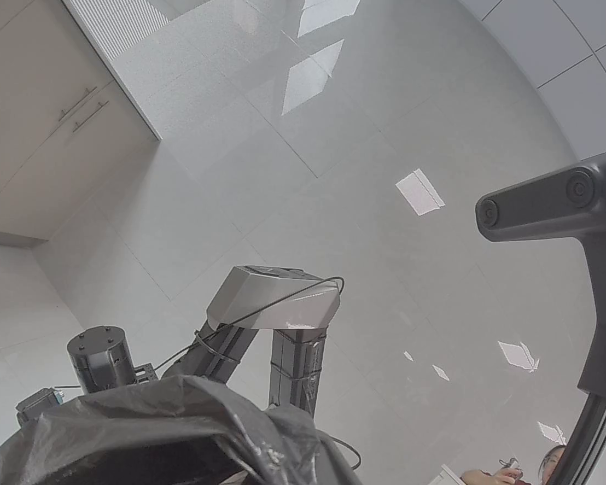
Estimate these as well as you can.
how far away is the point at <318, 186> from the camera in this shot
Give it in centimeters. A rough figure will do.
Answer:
121 centimeters.
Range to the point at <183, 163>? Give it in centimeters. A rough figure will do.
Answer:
113 centimeters.
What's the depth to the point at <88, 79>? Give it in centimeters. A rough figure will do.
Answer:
64 centimeters.
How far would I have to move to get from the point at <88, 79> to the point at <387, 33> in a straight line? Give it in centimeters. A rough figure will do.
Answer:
147 centimeters.
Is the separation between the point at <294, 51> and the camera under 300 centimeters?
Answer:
Yes.
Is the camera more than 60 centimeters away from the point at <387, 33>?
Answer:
Yes.
